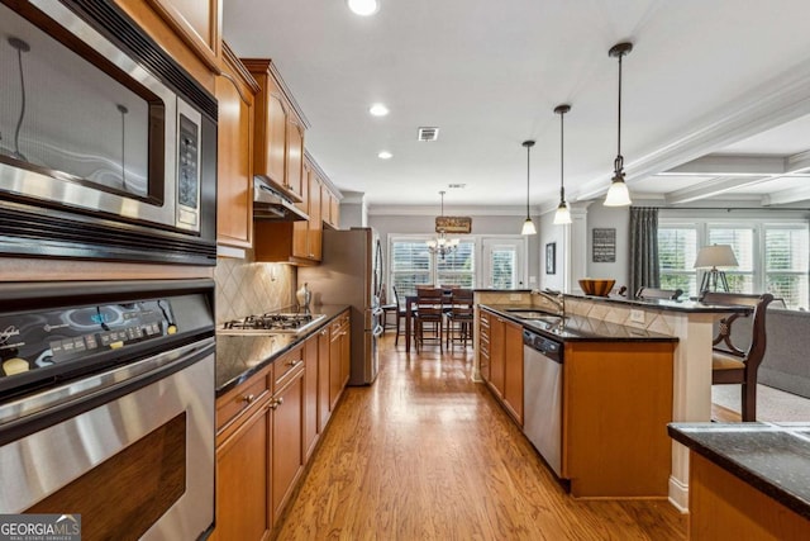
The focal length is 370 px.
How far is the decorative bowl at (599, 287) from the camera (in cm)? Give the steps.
Edge pixels: (578, 282), (615, 283)
Real size ≈ 29.7 cm
Apparent size = √((615 − 578)² + (283 − 282)²) = 37 px
Depth = focal length × real size / apparent size = 370 × 29.7 / 37 = 297.0 cm
